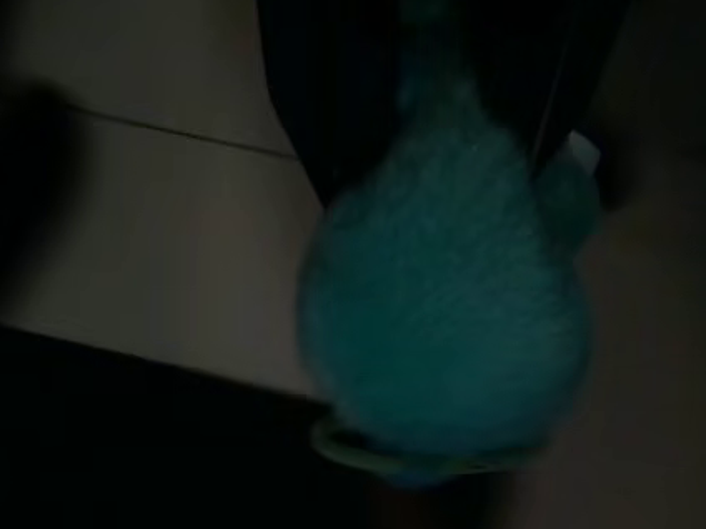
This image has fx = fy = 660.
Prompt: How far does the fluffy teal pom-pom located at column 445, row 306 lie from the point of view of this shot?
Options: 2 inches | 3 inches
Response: 3 inches

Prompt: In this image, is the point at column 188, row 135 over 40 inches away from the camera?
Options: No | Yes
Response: No

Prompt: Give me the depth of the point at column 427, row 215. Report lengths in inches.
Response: 3 inches

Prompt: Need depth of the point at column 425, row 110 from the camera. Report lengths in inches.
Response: 3 inches

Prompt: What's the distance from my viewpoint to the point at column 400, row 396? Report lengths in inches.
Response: 3 inches

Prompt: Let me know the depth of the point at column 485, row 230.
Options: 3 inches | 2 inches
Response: 3 inches

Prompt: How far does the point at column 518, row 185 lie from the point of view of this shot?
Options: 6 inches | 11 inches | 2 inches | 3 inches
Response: 3 inches

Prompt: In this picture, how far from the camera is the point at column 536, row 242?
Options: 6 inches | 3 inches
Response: 3 inches

